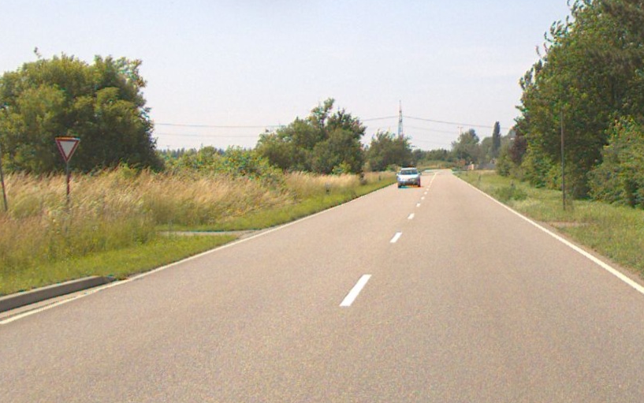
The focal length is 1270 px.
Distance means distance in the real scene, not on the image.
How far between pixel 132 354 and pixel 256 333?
1.35 meters

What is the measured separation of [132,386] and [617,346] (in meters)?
4.12

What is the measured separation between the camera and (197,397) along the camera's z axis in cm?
871

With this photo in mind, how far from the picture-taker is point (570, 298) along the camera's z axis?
14.7 m

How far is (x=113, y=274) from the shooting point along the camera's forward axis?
19.7m

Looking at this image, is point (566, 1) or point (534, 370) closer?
point (534, 370)

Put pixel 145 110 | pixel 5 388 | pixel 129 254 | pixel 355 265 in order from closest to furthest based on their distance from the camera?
pixel 5 388 < pixel 355 265 < pixel 129 254 < pixel 145 110

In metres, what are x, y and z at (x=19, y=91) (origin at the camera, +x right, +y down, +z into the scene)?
(-11.44, -4.03, 50.29)

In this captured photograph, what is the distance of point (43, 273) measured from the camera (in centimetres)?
1798

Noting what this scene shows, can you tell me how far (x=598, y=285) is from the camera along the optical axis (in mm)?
16045

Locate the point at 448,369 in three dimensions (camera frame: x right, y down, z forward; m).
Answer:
(0.96, 1.21, 9.63)

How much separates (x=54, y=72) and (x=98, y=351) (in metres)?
39.7

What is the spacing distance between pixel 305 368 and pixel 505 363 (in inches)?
62.0

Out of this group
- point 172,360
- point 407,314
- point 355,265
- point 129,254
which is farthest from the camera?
point 129,254

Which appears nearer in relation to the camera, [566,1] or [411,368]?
[411,368]

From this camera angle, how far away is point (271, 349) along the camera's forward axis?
35.3ft

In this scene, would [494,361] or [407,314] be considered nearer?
[494,361]

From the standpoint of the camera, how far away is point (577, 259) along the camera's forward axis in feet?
67.0

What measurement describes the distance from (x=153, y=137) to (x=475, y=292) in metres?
36.4

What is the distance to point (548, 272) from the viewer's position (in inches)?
715

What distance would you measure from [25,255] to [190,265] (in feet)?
8.60

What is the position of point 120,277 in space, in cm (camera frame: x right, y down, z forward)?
(-296, 106, 1945)

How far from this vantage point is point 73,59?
5062 centimetres
